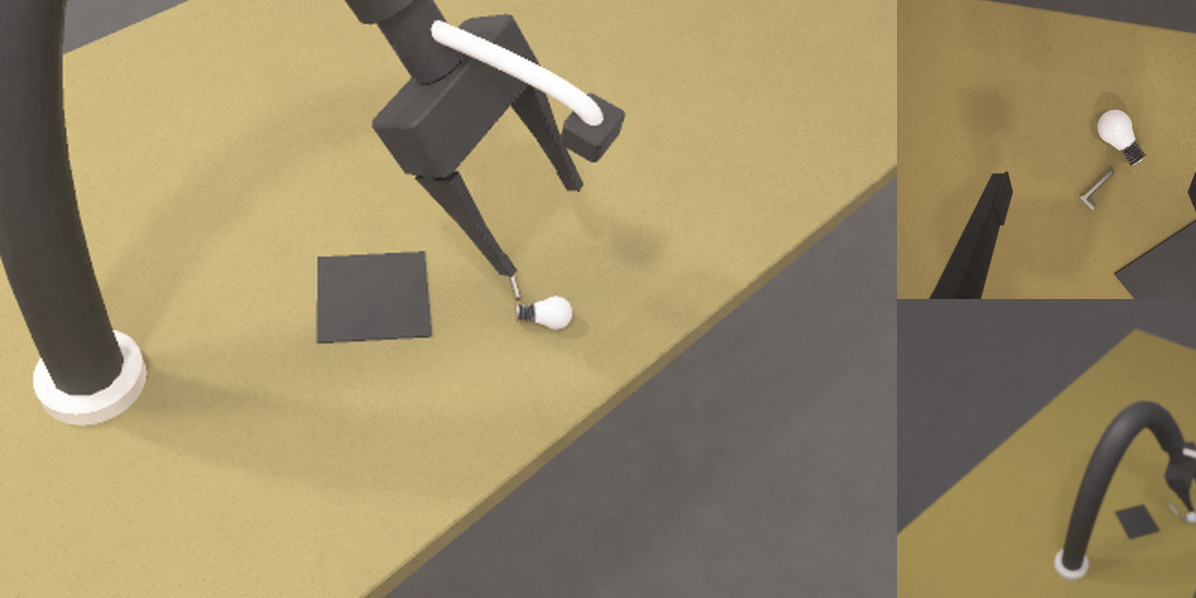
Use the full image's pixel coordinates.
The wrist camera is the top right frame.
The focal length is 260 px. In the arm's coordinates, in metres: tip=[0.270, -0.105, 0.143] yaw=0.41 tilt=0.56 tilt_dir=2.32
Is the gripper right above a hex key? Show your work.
Hex key: pixel (1095, 187)
Spot straight below the gripper: (1116, 149)
Offset right in the picture ≈ -0.019 m
Offset up in the picture ≈ -0.036 m
Picture right, in the arm's axes = (cos(yaw), sin(yaw)) = (cos(0.41), sin(0.41)) = (0.917, 0.399)
Picture up, in the arm's axes = (-sin(yaw), cos(yaw)) = (-0.399, 0.917)
Move = offset right × picture right + offset up × picture up = -0.019 × (0.917, 0.399) + (-0.036) × (-0.399, 0.917) = (-0.003, -0.041) m
Target = tip + move = (0.270, -0.105) + (-0.003, -0.041) = (0.267, -0.146) m
Length of the move = √((-0.003)² + (-0.041)²) = 0.041 m
Lined up (within 0.02 m)? 0.041 ≥ 0.02, so no
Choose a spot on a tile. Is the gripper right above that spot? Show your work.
Tile: pixel (1177, 269)
Spot straight below the gripper: (1116, 149)
Offset right in the picture ≈ 0.059 m
Offset up in the picture ≈ -0.112 m
Picture right, in the arm's axes = (cos(yaw), sin(yaw)) = (cos(0.41), sin(0.41)) = (0.917, 0.399)
Picture up, in the arm's axes = (-sin(yaw), cos(yaw)) = (-0.399, 0.917)
Move = offset right × picture right + offset up × picture up = 0.059 × (0.917, 0.399) + (-0.112) × (-0.399, 0.917) = (0.099, -0.079) m
Target = tip + move = (0.270, -0.105) + (0.099, -0.079) = (0.369, -0.184) m
Length of the move = √(0.099² + (-0.079)²) = 0.127 m
Lined up (within 0.02 m)? 0.127 ≥ 0.02, so no
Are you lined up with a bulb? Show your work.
Bulb: pixel (1120, 135)
Spot straight below the gripper: (1116, 149)
Offset right in the picture ≈ 0.005 m
Offset up in the picture ≈ 0.015 m
Picture right, in the arm's axes = (cos(yaw), sin(yaw)) = (cos(0.41), sin(0.41)) = (0.917, 0.399)
Picture up, in the arm's axes = (-sin(yaw), cos(yaw)) = (-0.399, 0.917)
Move = offset right × picture right + offset up × picture up = 0.005 × (0.917, 0.399) + 0.015 × (-0.399, 0.917) = (-0.001, 0.016) m
Target = tip + move = (0.270, -0.105) + (-0.001, 0.016) = (0.269, -0.089) m
Length of the move = √((-0.001)² + 0.016²) = 0.016 m
Lined up (within 0.02 m)? 0.016 < 0.02, so yes
